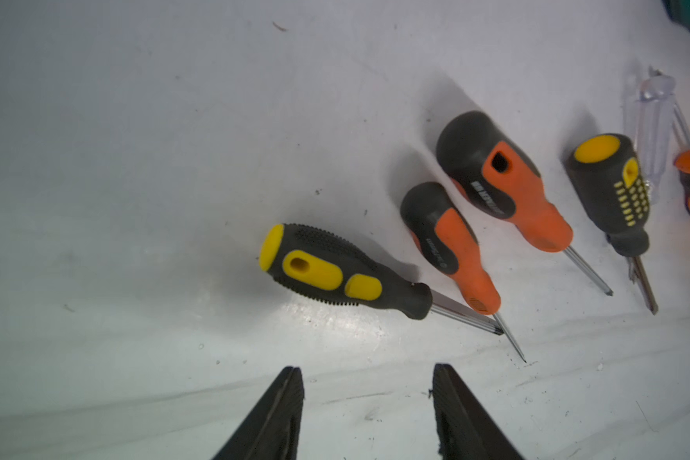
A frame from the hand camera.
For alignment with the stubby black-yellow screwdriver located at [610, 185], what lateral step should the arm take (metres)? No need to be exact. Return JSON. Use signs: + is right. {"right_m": 0.13}
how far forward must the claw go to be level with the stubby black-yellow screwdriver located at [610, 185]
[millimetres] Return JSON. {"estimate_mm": 74}
